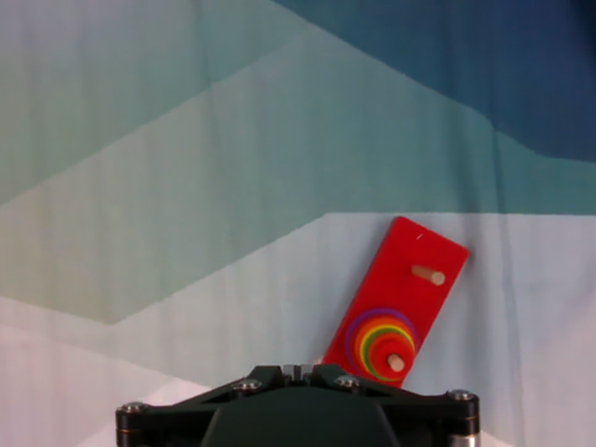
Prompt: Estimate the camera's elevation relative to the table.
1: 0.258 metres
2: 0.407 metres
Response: 2

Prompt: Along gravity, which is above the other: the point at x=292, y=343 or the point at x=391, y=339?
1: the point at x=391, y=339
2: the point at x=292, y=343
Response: 1

